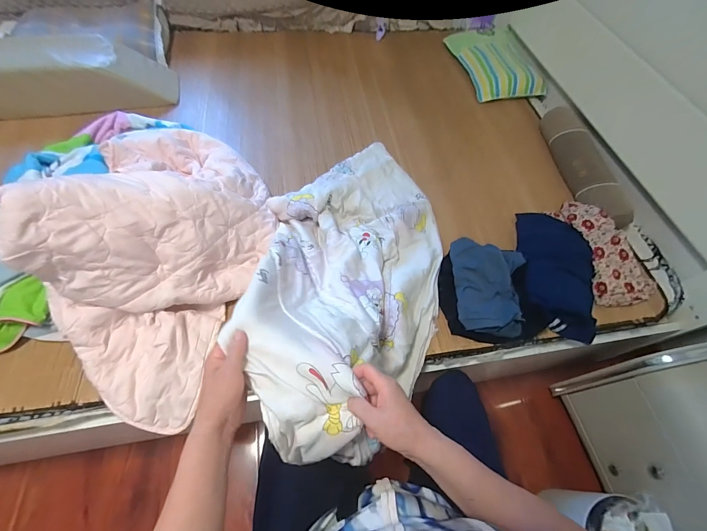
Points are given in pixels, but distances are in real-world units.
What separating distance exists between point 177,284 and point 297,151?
606mm

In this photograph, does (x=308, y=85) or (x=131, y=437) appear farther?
(x=308, y=85)

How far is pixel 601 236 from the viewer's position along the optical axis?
0.88 m

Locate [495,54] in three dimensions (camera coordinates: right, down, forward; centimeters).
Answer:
(60.0, -89.3, 135.3)

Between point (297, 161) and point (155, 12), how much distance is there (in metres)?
0.94

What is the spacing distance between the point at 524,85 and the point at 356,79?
2.236 ft

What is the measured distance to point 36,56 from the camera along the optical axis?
103.1cm

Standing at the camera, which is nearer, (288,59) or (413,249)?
(413,249)

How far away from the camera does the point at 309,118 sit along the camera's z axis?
115.3 cm

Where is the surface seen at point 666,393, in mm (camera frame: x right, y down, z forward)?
(737, 302, 753)

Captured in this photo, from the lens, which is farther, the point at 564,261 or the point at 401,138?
the point at 401,138

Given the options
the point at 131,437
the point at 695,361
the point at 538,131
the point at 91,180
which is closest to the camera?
the point at 91,180

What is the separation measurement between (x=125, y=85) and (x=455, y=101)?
1.17 meters

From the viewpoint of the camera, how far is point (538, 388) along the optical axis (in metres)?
1.13

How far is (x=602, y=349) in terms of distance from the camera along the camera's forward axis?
43.20 inches

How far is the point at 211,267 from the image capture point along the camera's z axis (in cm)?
73.3

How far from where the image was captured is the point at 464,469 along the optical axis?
346 mm

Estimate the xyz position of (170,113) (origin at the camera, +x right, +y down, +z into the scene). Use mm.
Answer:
(-645, -536, 1129)

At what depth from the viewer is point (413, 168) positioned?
42.30 inches

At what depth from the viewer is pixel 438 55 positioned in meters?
1.41

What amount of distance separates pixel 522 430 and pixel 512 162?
0.91m

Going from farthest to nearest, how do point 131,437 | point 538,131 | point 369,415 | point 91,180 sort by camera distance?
1. point 538,131
2. point 131,437
3. point 91,180
4. point 369,415

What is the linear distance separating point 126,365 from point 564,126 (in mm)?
1476
